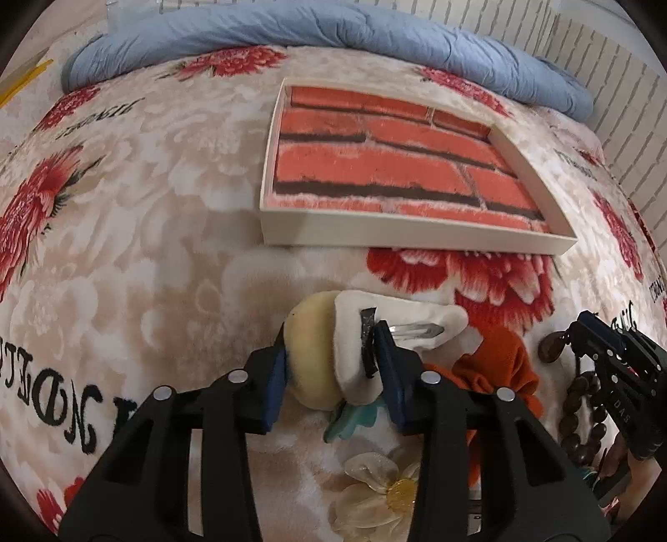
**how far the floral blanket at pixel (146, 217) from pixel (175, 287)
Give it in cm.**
7.6

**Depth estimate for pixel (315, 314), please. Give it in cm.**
10.8

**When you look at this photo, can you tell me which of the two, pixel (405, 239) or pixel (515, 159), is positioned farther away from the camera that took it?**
pixel (515, 159)

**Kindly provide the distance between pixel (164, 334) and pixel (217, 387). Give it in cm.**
8.6

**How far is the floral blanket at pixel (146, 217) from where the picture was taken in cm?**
16.5

